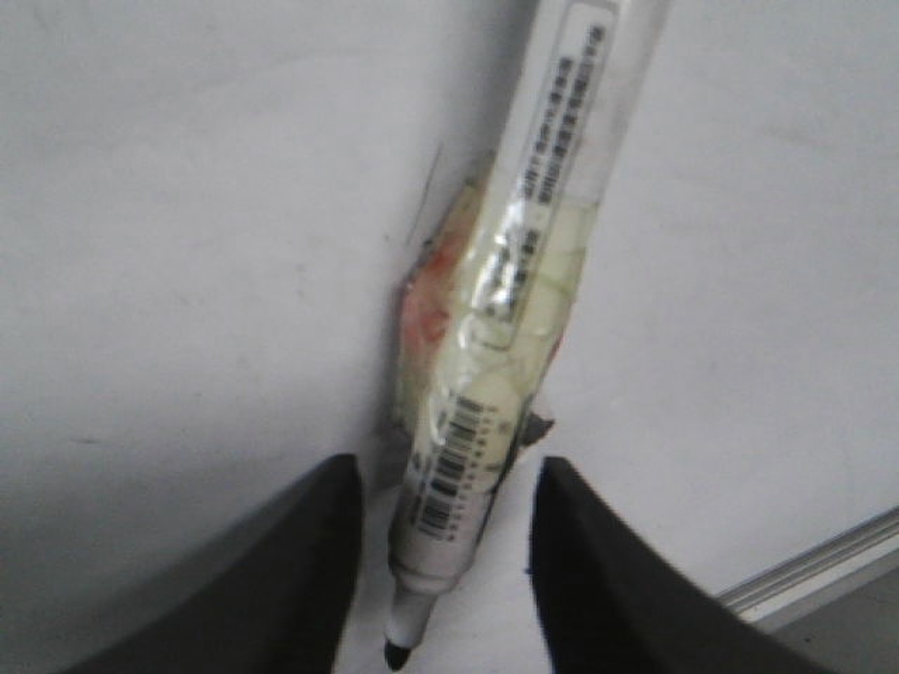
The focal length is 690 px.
<question>How much should the claw move across and up or down to aim at the marker @ (x=492, y=315), in centimetres?</question>
<answer>right 0.6 and up 3.9</answer>
